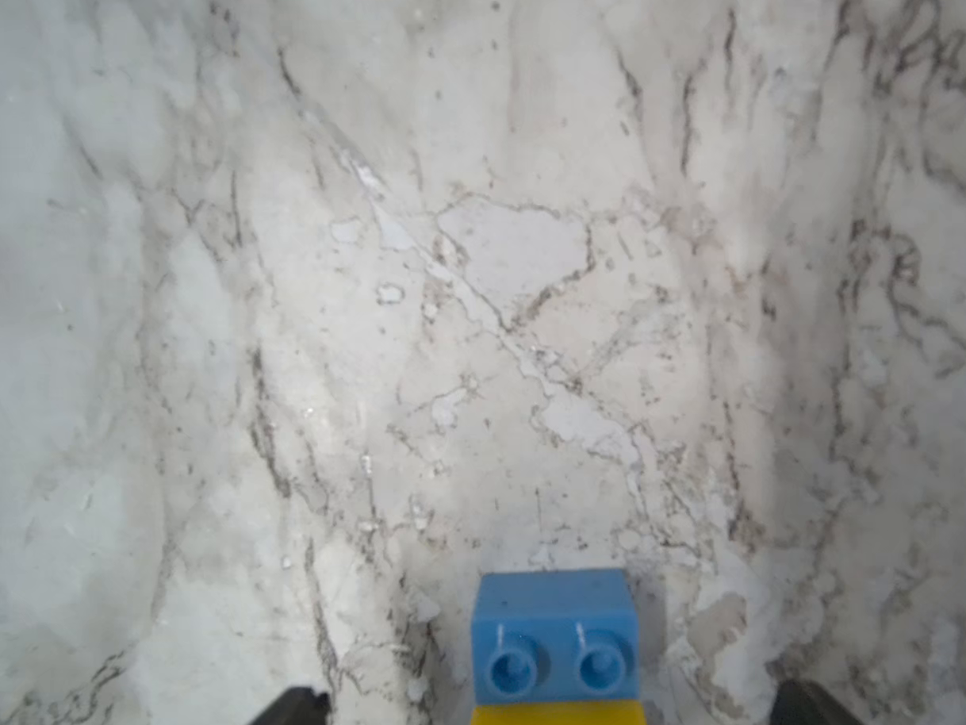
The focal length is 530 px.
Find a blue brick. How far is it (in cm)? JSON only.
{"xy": [557, 623], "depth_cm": 9.8}
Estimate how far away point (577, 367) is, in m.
0.11
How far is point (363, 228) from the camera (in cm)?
11.0
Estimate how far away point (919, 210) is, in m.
0.11
